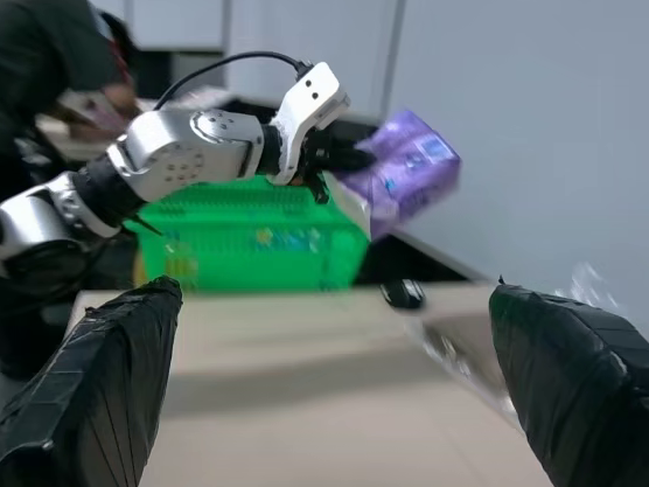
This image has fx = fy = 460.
With the gripper fingers opening to 9 centimeters, is the purple packet located at x=414, y=169 too wide to fit between them? Reply YES or NO.
=> YES
Which direction, right or left, would a robot push the purple packet located at x=414, y=169 to get it to the green basket located at x=243, y=236?
=> Left
If the robot picked up the green basket located at x=243, y=236 and carried it to the purple packet located at x=414, y=169, would that object end up farther from the camera or closer to it than where it started?
=> Closer
